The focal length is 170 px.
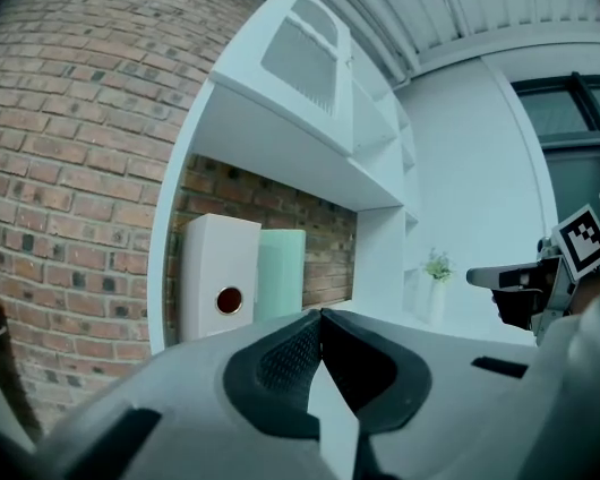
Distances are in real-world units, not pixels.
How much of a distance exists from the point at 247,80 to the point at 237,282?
0.263 metres

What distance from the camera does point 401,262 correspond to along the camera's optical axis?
1.943 ft

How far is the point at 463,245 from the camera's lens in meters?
0.771

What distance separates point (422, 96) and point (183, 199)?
1.813 meters

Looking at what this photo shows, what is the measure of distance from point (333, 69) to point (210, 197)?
48.0 centimetres

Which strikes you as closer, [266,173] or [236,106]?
[236,106]

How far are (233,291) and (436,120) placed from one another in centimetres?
162.1

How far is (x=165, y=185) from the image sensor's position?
6.00 inches

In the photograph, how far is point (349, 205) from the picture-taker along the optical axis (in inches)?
27.55

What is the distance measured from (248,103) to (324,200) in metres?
0.564

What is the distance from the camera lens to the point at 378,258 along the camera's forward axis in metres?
0.668

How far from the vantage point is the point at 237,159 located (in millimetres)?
386

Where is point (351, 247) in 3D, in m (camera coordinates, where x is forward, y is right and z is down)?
(0.875, 0.270, 0.041)

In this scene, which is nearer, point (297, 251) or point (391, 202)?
point (297, 251)

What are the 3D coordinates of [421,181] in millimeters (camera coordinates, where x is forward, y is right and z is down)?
(991, 853, -403)

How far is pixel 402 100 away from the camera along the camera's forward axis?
108.5 centimetres

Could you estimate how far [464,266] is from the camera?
75.6cm

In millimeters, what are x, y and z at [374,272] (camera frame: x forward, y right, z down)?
(677, 309, 139)

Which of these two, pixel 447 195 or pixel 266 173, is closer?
pixel 266 173

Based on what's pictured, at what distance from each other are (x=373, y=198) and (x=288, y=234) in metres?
0.462

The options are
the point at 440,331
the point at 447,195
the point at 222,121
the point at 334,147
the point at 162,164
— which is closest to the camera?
the point at 222,121

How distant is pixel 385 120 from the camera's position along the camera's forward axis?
0.531 meters

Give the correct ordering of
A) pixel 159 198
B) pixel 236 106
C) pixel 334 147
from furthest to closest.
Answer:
1. pixel 334 147
2. pixel 236 106
3. pixel 159 198
